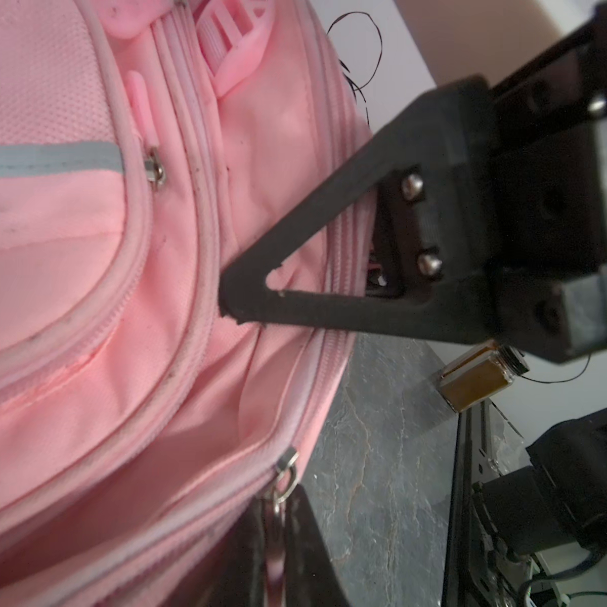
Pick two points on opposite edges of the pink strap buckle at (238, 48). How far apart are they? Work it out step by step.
Real size ≈ 2.5 cm
Endpoints: (201, 48), (265, 48)
Size in the image = 265 - 201 = 64 px
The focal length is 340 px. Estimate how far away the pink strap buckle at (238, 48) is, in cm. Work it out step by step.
Distance = focal length × real size / size in the image = 340 × 2.5 / 64 = 13.3 cm
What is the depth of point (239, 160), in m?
0.13
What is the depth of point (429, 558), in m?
0.27
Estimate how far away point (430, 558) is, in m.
0.27
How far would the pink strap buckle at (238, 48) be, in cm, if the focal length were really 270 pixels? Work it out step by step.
Distance = focal length × real size / size in the image = 270 × 2.5 / 64 = 10.5 cm
